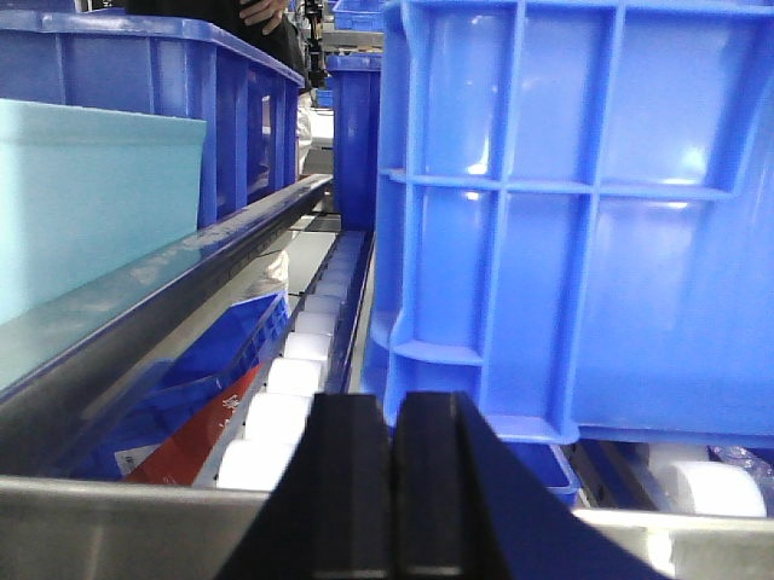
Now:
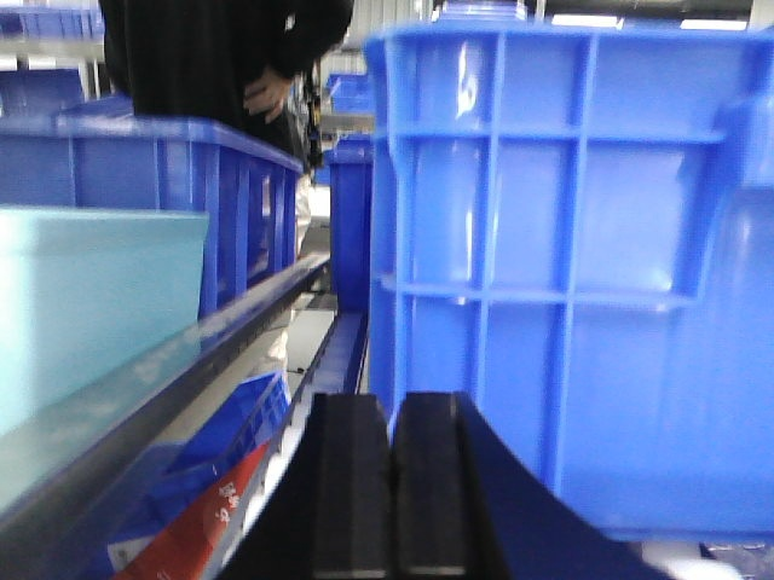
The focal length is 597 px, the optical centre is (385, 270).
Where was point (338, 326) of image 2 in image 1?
[340, 243]
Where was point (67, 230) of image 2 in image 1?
[54, 118]
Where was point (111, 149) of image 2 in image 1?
[102, 47]
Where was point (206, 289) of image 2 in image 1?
[205, 199]
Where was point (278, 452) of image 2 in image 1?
[280, 356]
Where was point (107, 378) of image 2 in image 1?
[104, 280]
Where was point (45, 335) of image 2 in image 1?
[37, 229]
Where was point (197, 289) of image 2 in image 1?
[196, 198]
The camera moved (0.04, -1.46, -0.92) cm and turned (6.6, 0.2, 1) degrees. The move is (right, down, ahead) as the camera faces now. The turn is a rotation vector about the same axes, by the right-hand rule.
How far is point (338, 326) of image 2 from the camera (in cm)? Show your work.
Match in image 1: (340, 243)
Lens distortion: small
Corrected for the turn = (340, 243) rotated by (-6.6, -0.2, -1) degrees = (338, 313)
Parallax in y = 313 - 326 = -13 px
Pixels from centre = 313 - 270 = 43 px
Depth = (focal length × move down - pixels from centre × move ahead) / parallax = (597 × (-1.46) - 43 × (-0.92)) / (-13) = (-871.62 - (-39.56)) / (-13) = -832.06 / (-13) = 64.0 cm
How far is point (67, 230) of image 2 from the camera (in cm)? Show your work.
Match in image 1: (54, 118)
Lens distortion: small
Corrected for the turn = (54, 118) rotated by (-6.6, -0.2, -1) degrees = (57, 195)
Parallax in y = 195 - 230 = -35 px
Pixels from centre = 195 - 270 = -75 px
Depth = (focal length × move down - pixels from centre × move ahead) / parallax = (597 × (-1.46) - (-75) × (-0.92)) / (-35) = (-871.62 - 69) / (-35) = -940.62 / (-35) = 26.9 cm
